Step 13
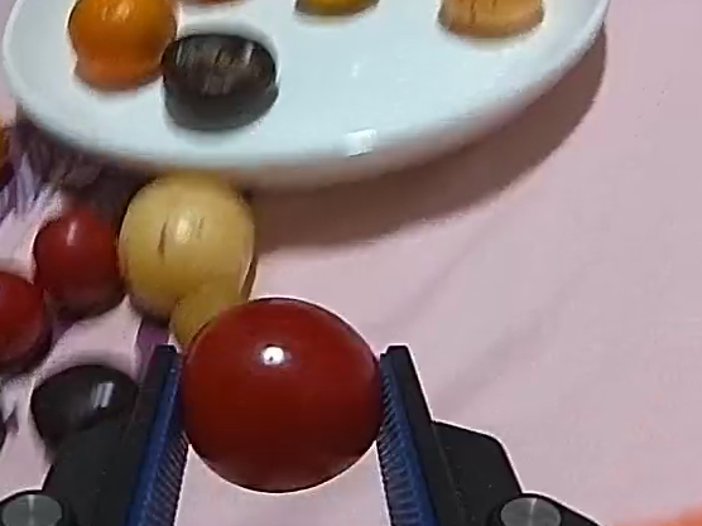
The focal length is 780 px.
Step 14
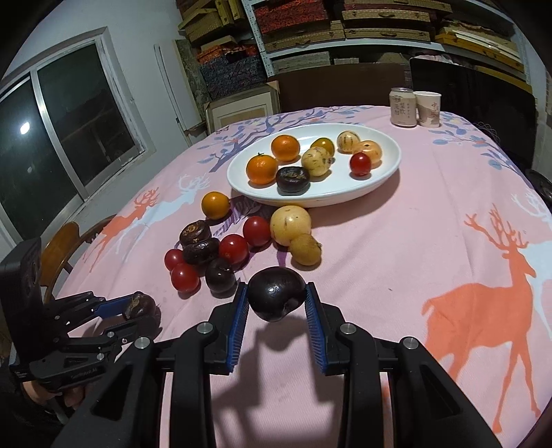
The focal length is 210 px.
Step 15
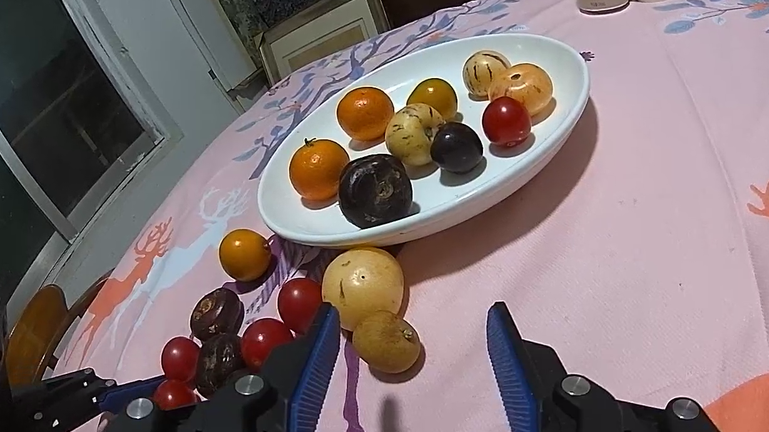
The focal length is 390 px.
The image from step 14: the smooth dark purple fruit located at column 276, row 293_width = 3 cm
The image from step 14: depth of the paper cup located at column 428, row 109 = 33 cm
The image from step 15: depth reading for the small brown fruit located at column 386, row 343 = 15 cm
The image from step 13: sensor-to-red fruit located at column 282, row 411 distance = 10 cm
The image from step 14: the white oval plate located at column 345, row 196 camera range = 20 cm
